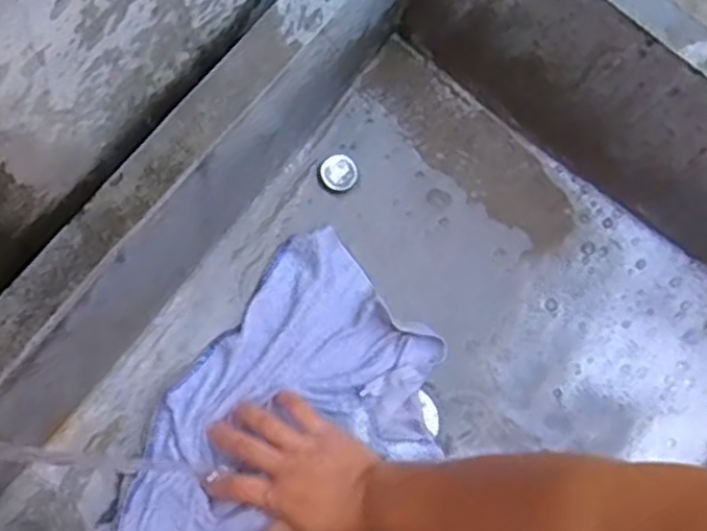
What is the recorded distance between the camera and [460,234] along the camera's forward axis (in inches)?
27.53

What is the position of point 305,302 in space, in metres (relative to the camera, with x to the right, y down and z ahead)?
(-0.044, 0.033, 0.661)

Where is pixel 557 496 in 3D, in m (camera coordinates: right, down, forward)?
(0.105, 0.120, 0.397)

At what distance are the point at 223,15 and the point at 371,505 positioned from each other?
351 mm

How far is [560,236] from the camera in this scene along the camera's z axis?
0.717m

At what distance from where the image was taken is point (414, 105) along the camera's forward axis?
2.379 feet

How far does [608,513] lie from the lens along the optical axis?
0.374 m

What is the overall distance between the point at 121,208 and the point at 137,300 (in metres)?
0.183

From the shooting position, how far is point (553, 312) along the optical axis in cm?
69.8

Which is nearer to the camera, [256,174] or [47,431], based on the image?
[47,431]

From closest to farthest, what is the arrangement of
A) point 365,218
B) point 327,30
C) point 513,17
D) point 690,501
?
point 690,501, point 327,30, point 513,17, point 365,218

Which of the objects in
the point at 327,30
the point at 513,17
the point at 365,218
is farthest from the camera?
the point at 365,218

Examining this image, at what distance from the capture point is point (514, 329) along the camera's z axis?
691 mm

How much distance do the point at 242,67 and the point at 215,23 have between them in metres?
0.035

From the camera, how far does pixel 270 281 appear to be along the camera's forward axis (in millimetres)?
666

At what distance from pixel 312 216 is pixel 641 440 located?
35.4 centimetres

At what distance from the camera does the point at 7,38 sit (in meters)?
0.318

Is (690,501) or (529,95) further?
(529,95)

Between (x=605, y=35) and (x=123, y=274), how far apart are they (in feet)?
1.379

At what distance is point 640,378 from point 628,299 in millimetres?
72

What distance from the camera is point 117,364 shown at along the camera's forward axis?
62.9cm

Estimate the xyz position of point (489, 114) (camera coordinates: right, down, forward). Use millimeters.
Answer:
(127, -143, 730)
